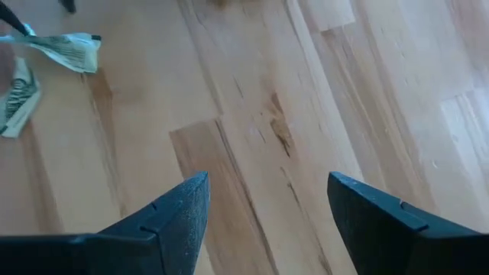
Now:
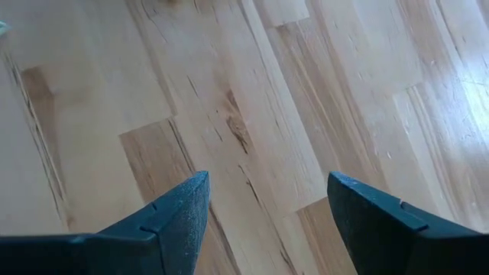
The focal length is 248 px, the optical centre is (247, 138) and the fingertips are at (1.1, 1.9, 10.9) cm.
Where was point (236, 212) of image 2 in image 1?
[277, 214]
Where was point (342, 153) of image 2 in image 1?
[385, 160]
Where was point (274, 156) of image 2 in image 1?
[316, 160]
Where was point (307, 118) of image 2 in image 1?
[350, 122]
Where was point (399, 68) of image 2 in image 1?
[448, 75]
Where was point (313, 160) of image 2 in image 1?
[354, 165]
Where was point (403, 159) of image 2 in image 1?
[450, 168]
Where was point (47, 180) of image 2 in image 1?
[105, 173]
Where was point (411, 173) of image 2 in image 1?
[458, 183]
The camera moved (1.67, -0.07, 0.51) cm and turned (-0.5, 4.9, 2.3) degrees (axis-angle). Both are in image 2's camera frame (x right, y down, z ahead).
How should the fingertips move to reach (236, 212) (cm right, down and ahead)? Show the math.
Same point in image 1: (277, 214)
Lens distortion: small
With the camera's turn undone = (277, 214) rotated by (0.5, -4.9, -2.3) degrees = (259, 210)
Parallax in x = 259 - 236 = 23 px
Pixels from centre = 259 - 247 = 12 px
Depth = (focal length * move right - pixels from centre * move ahead) / parallax = (248 * 1.67 - 12 * 0.51) / 23 = (414.16 - 6.12) / 23 = 408.04 / 23 = 17.7 cm
Right of the camera = (x - centre x) * depth / focal length = (236 - 247) * 17.7 / 248 = -0.8 cm
Down from the camera = (y - centre y) * depth / focal length = (212 - 138) * 17.7 / 248 = 5.3 cm
Offset = (right, down, depth) - fingertips = (-0.8, 5.3, 17.7) - (1.1, 1.9, 10.9) = (-1.9, 3.4, 6.8) cm
Is that point where the fingertips would close? no
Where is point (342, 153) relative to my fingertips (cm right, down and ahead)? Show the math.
Same point in image 1: (385, 160)
Lens distortion: small
With the camera's turn undone = (385, 160) rotated by (0.5, -4.9, -2.3) degrees = (359, 152)
Parallax in x = 359 - 342 = 17 px
Pixels from centre = 359 - 247 = 112 px
Depth = (focal length * move right - pixels from centre * move ahead) / parallax = (248 * 1.67 - 112 * 0.51) / 17 = (414.16 - 57.12) / 17 = 357.04 / 17 = 21.0 cm
Right of the camera = (x - centre x) * depth / focal length = (342 - 247) * 21.0 / 248 = 8.0 cm
Down from the camera = (y - centre y) * depth / focal length = (153 - 138) * 21.0 / 248 = 1.3 cm
Offset = (right, down, depth) - fingertips = (8.0, 1.3, 21.0) - (1.1, 1.9, 10.9) = (6.9, -0.6, 10.1) cm
Is that point where the fingertips would close? no
